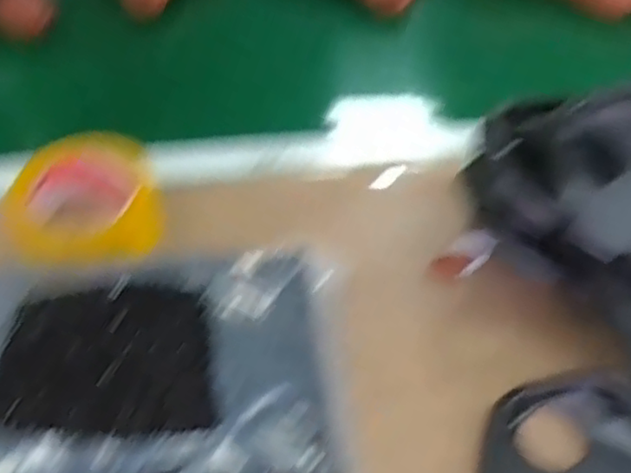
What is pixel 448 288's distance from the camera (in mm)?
548

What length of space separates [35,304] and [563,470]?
1.225 feet

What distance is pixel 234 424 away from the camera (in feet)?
1.353

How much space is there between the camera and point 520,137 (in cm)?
50.2

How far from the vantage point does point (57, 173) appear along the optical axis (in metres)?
0.544

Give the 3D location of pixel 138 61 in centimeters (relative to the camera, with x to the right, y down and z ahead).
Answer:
(-24.3, -23.8, 93.0)

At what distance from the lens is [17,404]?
41.2 centimetres

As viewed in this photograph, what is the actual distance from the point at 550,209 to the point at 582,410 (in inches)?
5.66

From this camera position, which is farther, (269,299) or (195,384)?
(269,299)

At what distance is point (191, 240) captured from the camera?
595 mm

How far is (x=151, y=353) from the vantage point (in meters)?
0.444

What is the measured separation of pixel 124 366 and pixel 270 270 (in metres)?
0.130

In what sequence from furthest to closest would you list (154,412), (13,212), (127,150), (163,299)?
(127,150), (13,212), (163,299), (154,412)

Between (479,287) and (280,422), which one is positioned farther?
(479,287)

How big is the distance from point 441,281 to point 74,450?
0.305 meters

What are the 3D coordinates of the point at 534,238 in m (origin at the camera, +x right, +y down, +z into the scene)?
(0.159, 0.002, 0.492)

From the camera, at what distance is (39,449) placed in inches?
15.59

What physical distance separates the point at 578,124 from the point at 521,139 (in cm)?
4.0

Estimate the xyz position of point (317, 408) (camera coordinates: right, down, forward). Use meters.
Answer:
(0.001, 0.114, 0.440)

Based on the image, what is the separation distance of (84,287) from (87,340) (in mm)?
40

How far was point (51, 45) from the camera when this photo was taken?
78.5 centimetres

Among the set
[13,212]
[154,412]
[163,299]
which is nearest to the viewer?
[154,412]

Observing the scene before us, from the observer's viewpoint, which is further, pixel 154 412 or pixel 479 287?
pixel 479 287
